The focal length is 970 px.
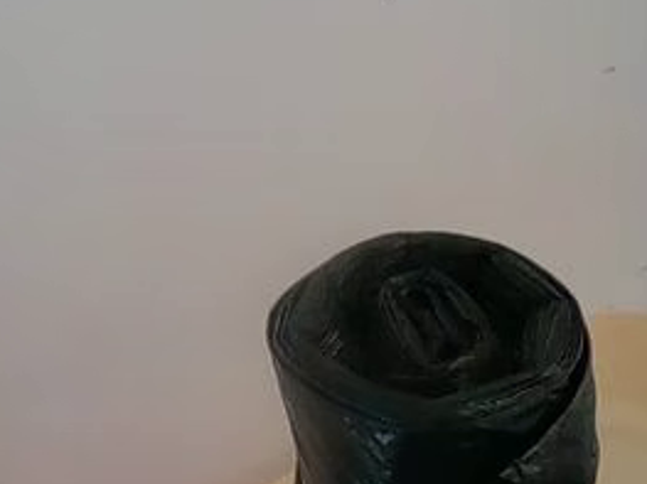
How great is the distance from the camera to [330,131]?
53.6cm

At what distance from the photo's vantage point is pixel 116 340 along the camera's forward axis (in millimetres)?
478

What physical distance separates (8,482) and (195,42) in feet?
0.729

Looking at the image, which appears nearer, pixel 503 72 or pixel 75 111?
pixel 75 111

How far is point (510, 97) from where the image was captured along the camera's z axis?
619 mm

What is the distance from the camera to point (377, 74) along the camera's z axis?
0.550 m

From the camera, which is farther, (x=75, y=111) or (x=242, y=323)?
(x=242, y=323)

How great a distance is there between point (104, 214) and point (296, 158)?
4.37 inches

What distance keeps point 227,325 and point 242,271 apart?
0.097 feet

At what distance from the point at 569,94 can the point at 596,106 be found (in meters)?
0.034

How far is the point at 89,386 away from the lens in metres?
0.473

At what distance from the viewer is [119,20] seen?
450mm

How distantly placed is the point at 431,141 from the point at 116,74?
0.203m

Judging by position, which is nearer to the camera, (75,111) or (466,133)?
(75,111)

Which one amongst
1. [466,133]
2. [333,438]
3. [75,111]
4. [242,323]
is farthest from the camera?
[466,133]

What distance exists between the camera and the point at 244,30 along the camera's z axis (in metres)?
0.492

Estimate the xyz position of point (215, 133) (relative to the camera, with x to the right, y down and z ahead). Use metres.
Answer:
(-0.051, -0.051, 0.491)

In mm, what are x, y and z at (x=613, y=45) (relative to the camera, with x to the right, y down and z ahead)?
(200, -134, 675)

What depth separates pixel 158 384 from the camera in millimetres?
498

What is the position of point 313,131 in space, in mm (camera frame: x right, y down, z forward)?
(-4, -57, 529)

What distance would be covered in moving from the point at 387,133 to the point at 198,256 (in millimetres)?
135

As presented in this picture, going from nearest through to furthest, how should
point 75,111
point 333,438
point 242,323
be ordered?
point 333,438, point 75,111, point 242,323

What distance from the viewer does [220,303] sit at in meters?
0.512
